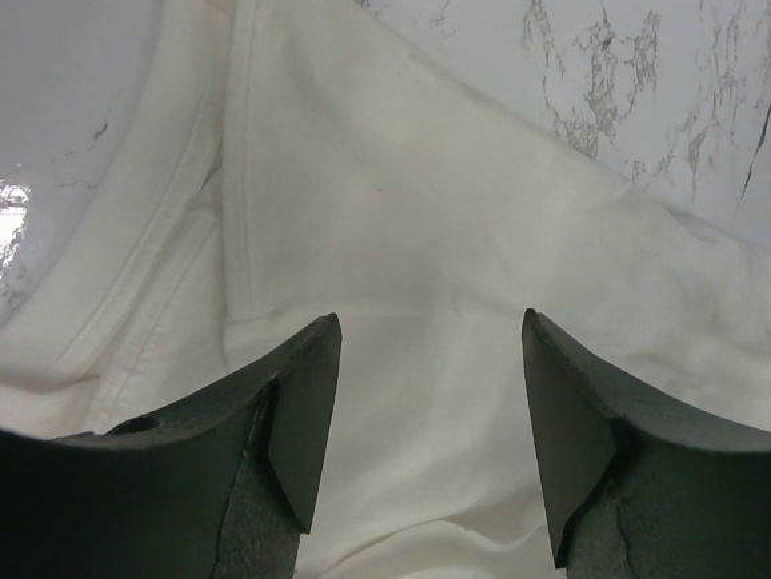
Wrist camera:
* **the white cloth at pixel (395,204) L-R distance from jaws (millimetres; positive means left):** 15
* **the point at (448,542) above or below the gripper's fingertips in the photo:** below
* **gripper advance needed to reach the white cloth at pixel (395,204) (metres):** 0.09
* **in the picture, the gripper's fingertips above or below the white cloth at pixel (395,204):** below
